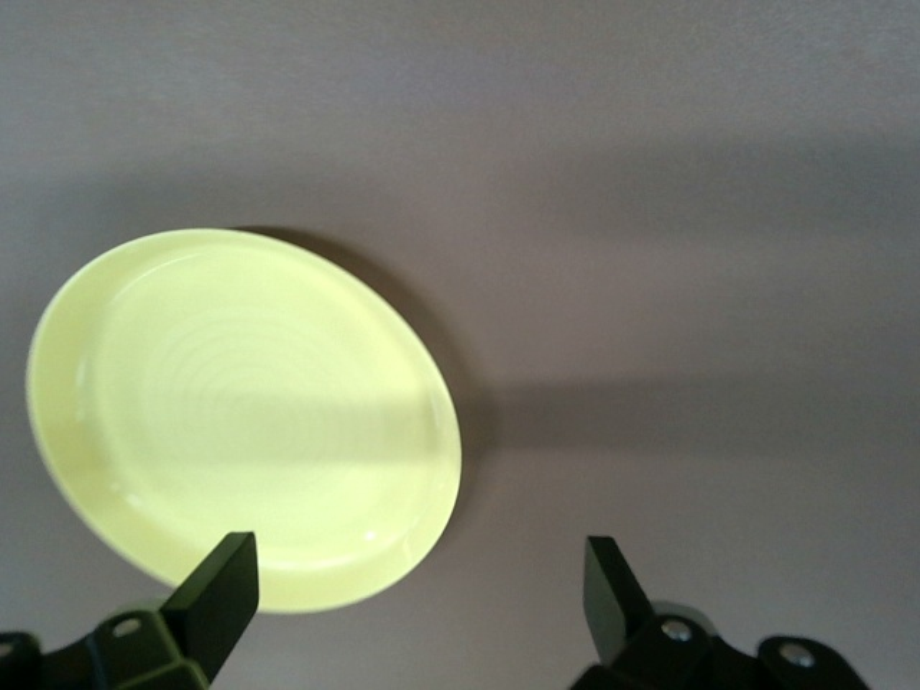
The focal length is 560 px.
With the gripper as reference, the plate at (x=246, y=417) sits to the left.
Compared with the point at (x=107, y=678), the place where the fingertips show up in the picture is higher.
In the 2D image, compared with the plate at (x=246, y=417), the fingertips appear lower.
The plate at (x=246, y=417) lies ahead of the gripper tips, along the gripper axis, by 0.084 m.
